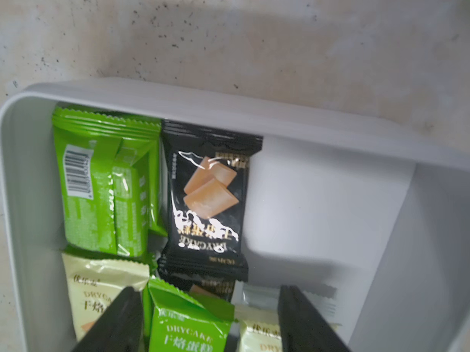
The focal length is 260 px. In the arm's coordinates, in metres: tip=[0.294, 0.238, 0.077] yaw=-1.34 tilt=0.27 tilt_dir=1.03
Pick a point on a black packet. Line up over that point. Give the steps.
Black packet: at (208, 204)
Going straight down, the gripper lands at: (229, 217)
Error right in the picture ≈ -0.012 m
Error up in the picture ≈ 0.007 m
Picture right, in the arm's axes = (cos(yaw), sin(yaw)) = (cos(-1.34), sin(-1.34)) = (0.229, -0.973)
Picture up, in the arm's axes = (-sin(yaw), cos(yaw)) = (0.973, 0.229)
Move = error right × picture right + error up × picture up = -0.012 × (0.229, -0.973) + 0.007 × (0.973, 0.229) = (0.004, 0.013) m
New position = tip + move = (0.294, 0.238) + (0.004, 0.013) = (0.298, 0.251) m
Distance to move = √(0.004² + 0.013²) = 0.014 m
Lined up already (within 0.02 m)? 0.014 < 0.02, so yes
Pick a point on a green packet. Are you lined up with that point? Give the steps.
Green packet: at (187, 331)
Going straight down, the gripper lands at: (229, 217)
Error right in the picture ≈ -0.020 m
Error up in the picture ≈ -0.058 m
Picture right, in the arm's axes = (cos(yaw), sin(yaw)) = (cos(-1.34), sin(-1.34)) = (0.229, -0.973)
Picture up, in the arm's axes = (-sin(yaw), cos(yaw)) = (0.973, 0.229)
Move = error right × picture right + error up × picture up = -0.020 × (0.229, -0.973) + (-0.058) × (0.973, 0.229) = (-0.061, 0.006) m
New position = tip + move = (0.294, 0.238) + (-0.061, 0.006) = (0.233, 0.244) m
Distance to move = √((-0.061)² + 0.006²) = 0.061 m
Lined up (within 0.02 m)? 0.061 ≥ 0.02, so no
